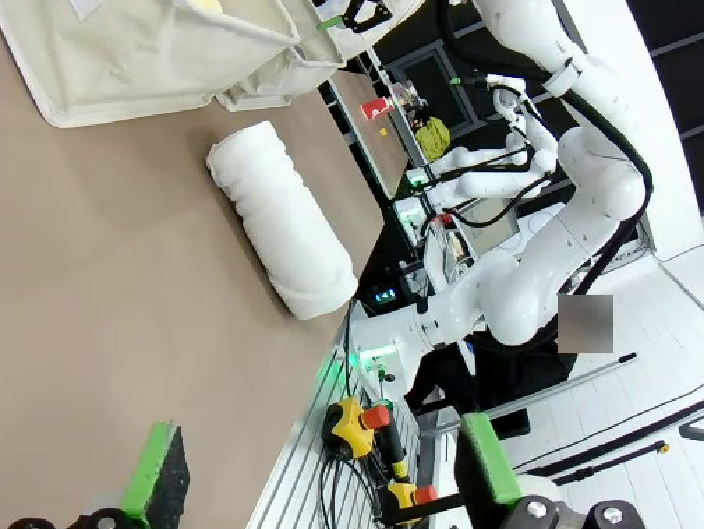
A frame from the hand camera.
Input: Compare the depth of point 293,257 and point 349,119; which is closer to the camera? Answer in a sentence.
Output: That's point 293,257.
Input: Quick one: how much further out is point 682,314 than point 450,518? [m] Tell me briefly.
Output: About 2.07 m further away.
Input: If I'm looking through this camera, how far away is point 417,193? [m] Tell me briefly.
Output: About 2.27 m.
